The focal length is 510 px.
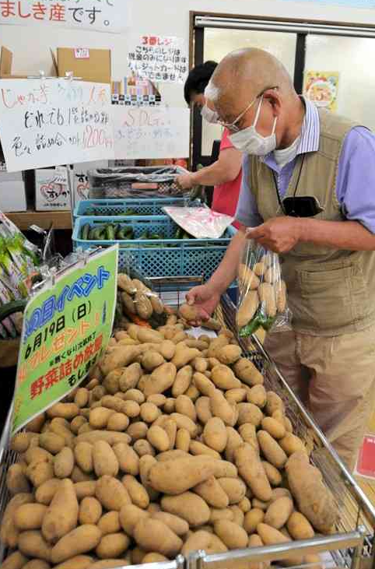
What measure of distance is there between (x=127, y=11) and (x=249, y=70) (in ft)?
10.4

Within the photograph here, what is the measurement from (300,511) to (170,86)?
3843 mm

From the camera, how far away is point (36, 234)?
285 cm

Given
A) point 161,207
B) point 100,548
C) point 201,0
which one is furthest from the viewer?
point 201,0

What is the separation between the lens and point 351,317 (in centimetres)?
142

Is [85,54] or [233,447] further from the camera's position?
[85,54]

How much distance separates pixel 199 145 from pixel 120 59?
3.10 ft

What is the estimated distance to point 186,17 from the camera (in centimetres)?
397

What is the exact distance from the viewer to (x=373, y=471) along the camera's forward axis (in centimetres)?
221

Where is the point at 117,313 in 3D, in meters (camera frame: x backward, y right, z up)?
(-1.38, -0.19, -0.08)

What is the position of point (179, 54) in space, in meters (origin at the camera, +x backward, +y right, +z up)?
(-4.00, -0.06, 1.80)

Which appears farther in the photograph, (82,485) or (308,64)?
(308,64)

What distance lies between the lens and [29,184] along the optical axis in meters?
3.51

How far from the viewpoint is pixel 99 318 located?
109 cm

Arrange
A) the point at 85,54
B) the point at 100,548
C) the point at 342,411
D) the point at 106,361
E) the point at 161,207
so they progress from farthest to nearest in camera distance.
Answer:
the point at 85,54
the point at 161,207
the point at 342,411
the point at 106,361
the point at 100,548

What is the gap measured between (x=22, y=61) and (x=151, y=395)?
3552 millimetres

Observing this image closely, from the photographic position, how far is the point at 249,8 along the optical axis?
13.3 ft

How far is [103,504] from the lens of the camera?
2.49 feet

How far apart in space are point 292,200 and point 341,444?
785 millimetres

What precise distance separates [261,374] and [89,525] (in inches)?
21.9

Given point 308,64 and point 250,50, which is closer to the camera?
point 250,50

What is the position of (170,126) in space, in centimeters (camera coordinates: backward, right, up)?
(-256, -8, 79)

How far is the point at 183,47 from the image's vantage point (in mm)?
4001
